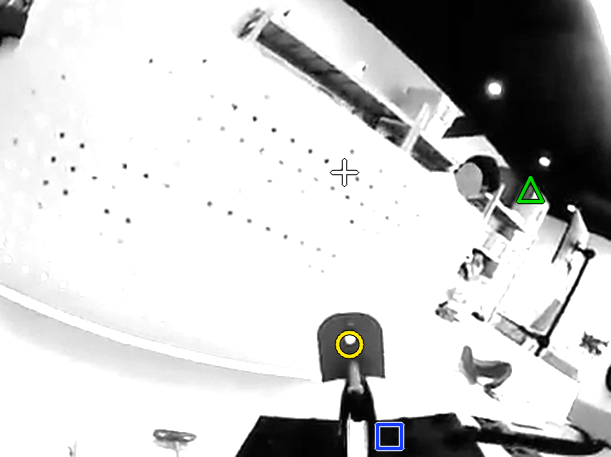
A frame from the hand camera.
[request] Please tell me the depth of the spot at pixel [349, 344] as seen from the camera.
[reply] 12 cm.
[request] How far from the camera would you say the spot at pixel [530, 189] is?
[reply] 443 cm.
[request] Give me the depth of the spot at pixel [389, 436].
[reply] 7 cm.
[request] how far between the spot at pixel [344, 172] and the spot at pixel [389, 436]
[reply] 38 cm.
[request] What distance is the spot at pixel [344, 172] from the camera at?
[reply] 43 cm.
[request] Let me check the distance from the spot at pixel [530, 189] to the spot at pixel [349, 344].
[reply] 544 cm.
